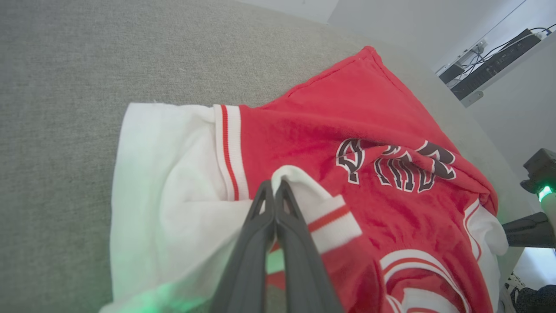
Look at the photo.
Compare the white sleeve located at 182,174 with the surface at 458,138: which one is closer to the camera? white sleeve located at 182,174
Could you estimate how far the surface at 473,92 is from the camera in meters? Leave out the unit. 1.110
What's the camera's distance to the surface at 238,98 in meters? Leave out the unit. 0.173
What's the camera's distance to the surface at 79,227 in meters? Leave out the unit. 0.096
